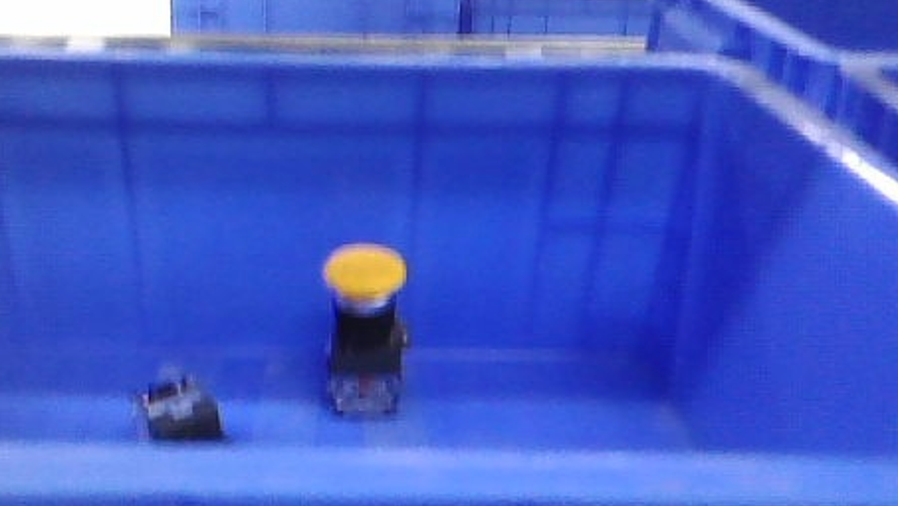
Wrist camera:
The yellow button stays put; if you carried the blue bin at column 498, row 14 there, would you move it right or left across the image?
Left.
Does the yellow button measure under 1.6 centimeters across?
No.
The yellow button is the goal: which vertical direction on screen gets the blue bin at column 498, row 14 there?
Down.
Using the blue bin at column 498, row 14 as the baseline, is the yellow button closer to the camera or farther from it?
Closer.
